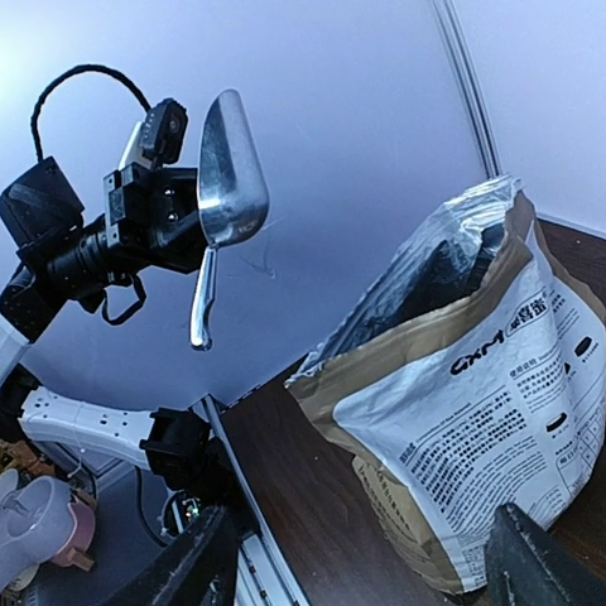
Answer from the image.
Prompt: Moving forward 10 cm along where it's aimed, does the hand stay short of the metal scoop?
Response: Yes

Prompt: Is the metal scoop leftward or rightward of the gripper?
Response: Left

